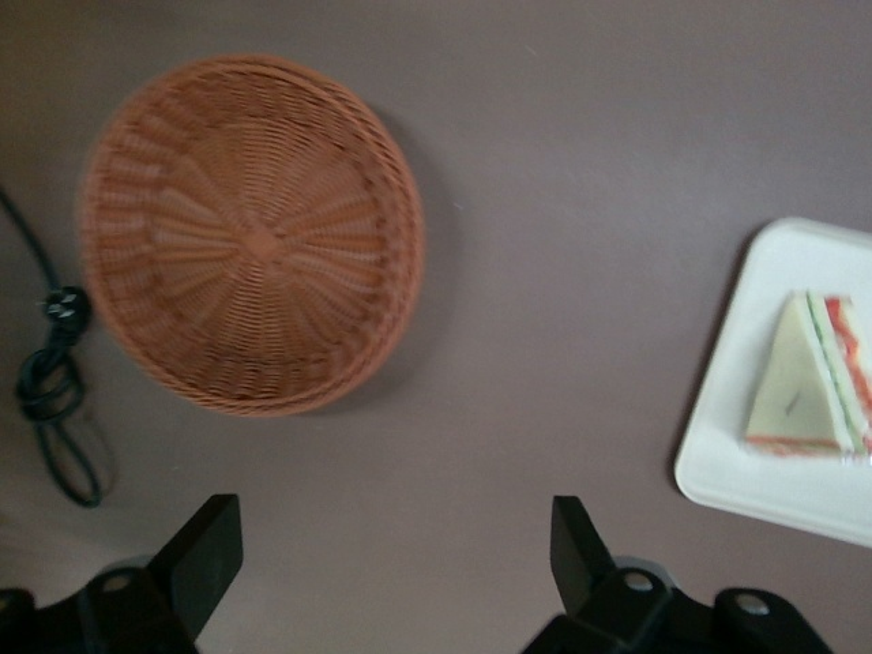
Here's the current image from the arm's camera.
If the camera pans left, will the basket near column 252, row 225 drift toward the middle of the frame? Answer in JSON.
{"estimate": "yes"}
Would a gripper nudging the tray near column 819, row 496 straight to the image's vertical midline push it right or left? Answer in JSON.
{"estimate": "left"}
